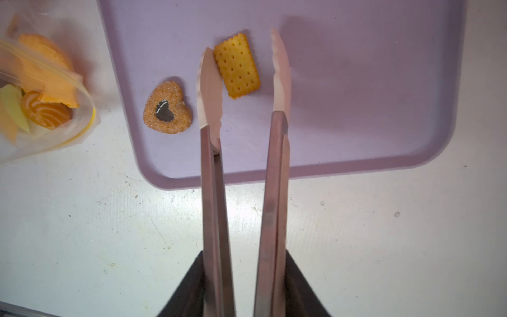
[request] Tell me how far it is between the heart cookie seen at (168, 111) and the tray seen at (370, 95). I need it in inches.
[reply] About 8.1 in
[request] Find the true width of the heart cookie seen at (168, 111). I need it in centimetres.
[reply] About 4.9 cm
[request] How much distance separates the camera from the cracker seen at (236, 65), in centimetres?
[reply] About 17.2 cm
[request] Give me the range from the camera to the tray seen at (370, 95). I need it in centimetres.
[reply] About 17.2 cm
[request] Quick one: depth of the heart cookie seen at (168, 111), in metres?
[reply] About 0.189 m
